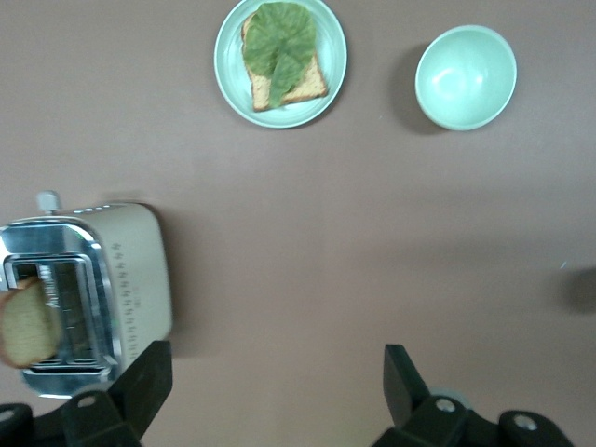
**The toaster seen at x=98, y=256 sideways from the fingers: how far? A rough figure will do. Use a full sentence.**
To line the gripper up with the toaster seen at x=98, y=256, it needs to move 25 cm left.

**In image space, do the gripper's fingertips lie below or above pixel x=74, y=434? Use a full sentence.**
The gripper's fingertips appear above pixel x=74, y=434 in the photo.

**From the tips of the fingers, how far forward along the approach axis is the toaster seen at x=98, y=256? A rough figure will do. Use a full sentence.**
Measured along the approach axis, the fingertips are short of the toaster seen at x=98, y=256 by 29 cm.

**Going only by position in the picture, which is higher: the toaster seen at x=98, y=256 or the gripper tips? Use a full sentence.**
The toaster seen at x=98, y=256 is higher in the picture.

